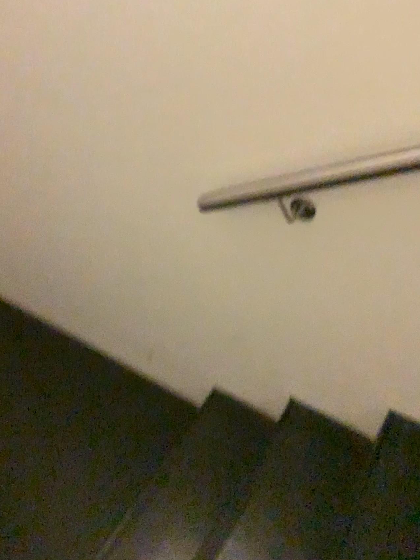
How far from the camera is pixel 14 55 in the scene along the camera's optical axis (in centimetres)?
134

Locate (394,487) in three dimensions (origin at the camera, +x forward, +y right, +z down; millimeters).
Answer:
(1349, 455, 512)

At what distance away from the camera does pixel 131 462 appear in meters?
1.89

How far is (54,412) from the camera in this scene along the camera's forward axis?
2.02 meters

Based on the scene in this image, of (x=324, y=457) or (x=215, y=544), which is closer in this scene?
(x=215, y=544)

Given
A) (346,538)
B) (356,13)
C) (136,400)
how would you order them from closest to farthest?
1. (356,13)
2. (346,538)
3. (136,400)

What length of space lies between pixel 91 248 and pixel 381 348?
0.90m

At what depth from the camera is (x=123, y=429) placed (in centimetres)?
198

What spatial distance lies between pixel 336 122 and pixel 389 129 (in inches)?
3.9

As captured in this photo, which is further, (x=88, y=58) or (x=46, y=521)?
(x=46, y=521)

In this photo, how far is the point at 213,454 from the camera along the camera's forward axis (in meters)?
1.74

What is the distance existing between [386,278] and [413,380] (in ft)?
1.00

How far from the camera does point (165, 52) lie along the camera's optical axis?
1101 mm

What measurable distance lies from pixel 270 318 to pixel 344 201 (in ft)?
1.39

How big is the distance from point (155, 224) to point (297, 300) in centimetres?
43

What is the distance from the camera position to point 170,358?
5.98 feet

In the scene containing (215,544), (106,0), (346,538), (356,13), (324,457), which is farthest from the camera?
(324,457)

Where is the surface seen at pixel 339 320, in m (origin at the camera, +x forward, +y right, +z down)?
(1.31, 0.31, 0.10)

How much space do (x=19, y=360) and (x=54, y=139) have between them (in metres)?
1.10

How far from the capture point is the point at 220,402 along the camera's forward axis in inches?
72.2

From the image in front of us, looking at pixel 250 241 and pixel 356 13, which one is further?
pixel 250 241

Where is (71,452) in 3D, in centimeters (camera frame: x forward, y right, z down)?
(191, -49, 61)

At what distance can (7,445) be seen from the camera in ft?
6.30
